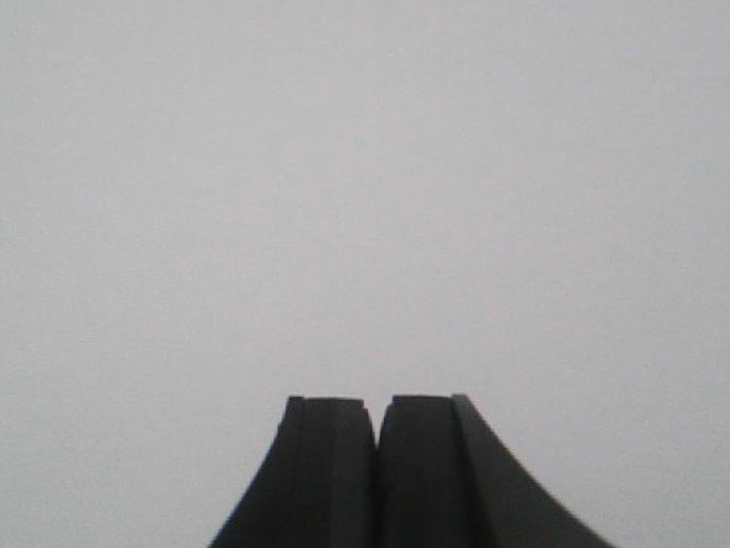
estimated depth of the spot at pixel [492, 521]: 7.8 cm
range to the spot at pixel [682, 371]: 75.8 cm
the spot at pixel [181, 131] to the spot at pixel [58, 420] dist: 39.0 cm
